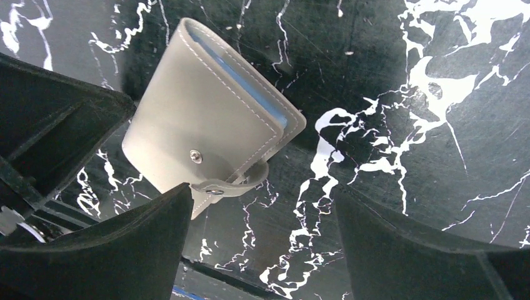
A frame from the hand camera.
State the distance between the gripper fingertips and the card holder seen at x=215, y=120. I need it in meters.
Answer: 0.044 metres
